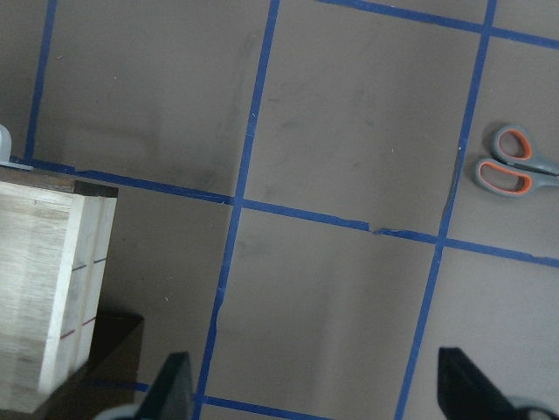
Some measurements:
> Which way and how far, horizontally and vertically, to line the fingers up with the scissors at (534, 171)?
269 millimetres right and 72 millimetres up, then it's aligned.
> Estimate how far from the lens the scissors at (534, 171) is.
452 millimetres from the camera.
